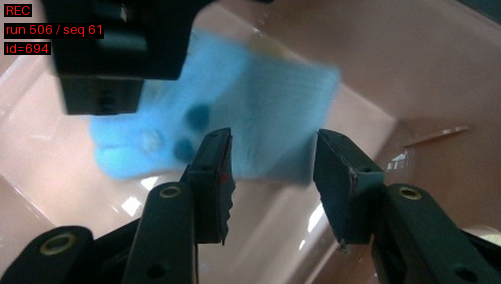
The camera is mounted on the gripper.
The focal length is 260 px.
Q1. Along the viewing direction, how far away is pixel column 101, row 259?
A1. ~6.0 cm

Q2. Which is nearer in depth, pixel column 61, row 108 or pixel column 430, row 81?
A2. pixel column 430, row 81

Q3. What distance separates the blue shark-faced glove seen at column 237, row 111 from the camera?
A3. ~13.8 cm

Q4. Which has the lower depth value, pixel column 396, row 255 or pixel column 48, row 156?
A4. pixel column 396, row 255

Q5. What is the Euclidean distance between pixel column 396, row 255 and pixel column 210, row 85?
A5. ~11.3 cm

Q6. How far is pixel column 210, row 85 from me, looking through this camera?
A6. ~14.1 cm

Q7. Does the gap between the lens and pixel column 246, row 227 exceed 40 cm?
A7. no

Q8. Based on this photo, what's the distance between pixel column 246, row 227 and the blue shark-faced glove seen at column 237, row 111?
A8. ~6.6 cm

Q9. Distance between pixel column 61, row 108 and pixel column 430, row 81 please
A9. ~21.1 cm

